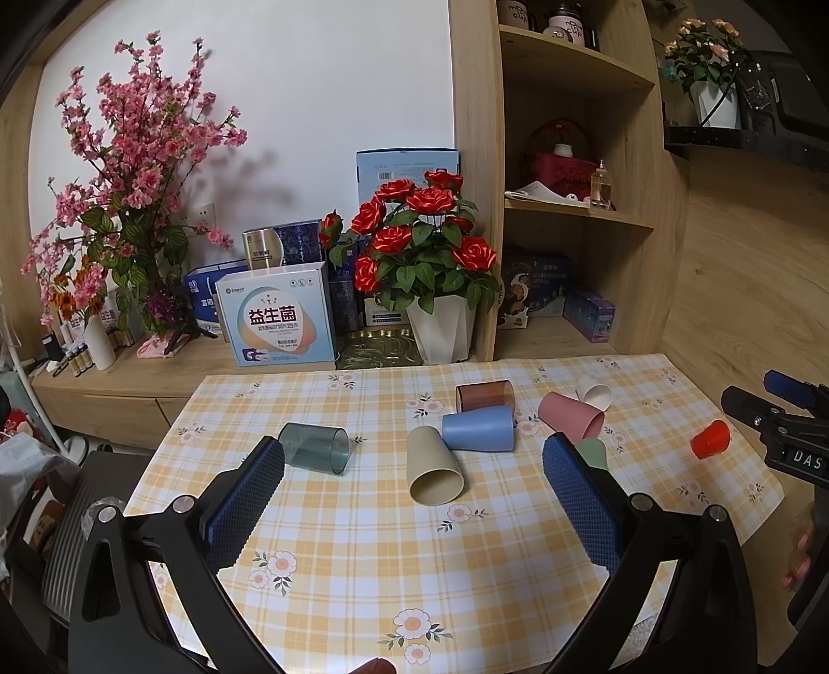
What's the distance from my viewpoint to the blue cup near 485,429?
Answer: I'd estimate 447 mm.
What is the longest dimension of the blue cup near 485,429?
Answer: I'd put the blue cup near 485,429 at 104 mm.
How far back from the lens is the brown translucent cup near 487,394?
Answer: Depth: 512 mm.
